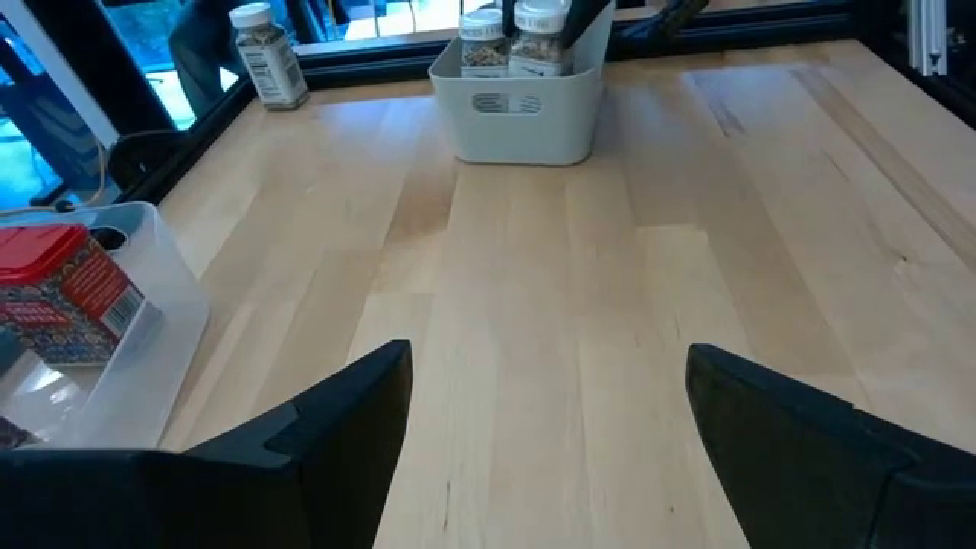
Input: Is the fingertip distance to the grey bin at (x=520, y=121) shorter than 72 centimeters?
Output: Yep
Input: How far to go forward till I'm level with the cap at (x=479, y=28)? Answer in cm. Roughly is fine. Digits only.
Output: 33
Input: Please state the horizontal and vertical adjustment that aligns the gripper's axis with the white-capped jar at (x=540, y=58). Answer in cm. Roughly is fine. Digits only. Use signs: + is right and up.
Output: 2, 8
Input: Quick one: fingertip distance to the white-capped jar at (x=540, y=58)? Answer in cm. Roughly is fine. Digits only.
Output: 31
